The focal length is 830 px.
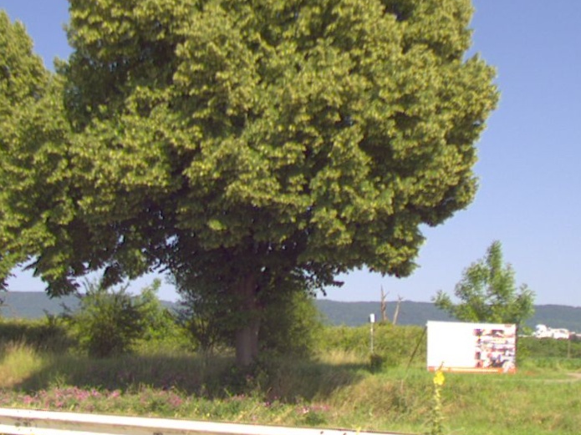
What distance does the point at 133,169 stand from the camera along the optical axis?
2086 cm

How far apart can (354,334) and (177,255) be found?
95.8 ft

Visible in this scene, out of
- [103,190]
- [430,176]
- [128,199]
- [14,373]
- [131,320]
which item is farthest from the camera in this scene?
[131,320]

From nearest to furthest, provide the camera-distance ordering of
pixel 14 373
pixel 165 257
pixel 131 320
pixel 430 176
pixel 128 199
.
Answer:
pixel 430 176 < pixel 128 199 < pixel 165 257 < pixel 14 373 < pixel 131 320

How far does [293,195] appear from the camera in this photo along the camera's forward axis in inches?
795

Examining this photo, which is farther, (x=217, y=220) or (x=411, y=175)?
(x=411, y=175)

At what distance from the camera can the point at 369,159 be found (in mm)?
19903

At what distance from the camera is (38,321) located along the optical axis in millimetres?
52583

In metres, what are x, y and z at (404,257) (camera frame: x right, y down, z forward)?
(2.81, 1.00, 21.44)

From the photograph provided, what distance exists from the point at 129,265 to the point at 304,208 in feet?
22.2

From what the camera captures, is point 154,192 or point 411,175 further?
point 411,175

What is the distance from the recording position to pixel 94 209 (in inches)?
879

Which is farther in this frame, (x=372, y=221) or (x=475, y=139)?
(x=475, y=139)

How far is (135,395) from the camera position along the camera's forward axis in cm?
2656

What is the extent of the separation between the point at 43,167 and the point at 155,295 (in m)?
31.7

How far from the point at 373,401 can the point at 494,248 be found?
21.3 metres

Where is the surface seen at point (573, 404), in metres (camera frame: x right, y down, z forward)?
(6.43, 4.18, 19.59)

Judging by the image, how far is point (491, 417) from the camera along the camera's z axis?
2013 cm

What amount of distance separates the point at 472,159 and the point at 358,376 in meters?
7.04

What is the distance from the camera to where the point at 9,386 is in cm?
3119

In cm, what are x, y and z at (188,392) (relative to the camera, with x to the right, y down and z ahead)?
(-321, 540, 2600)

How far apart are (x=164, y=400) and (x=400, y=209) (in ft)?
25.5

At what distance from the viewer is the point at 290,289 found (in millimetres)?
25311
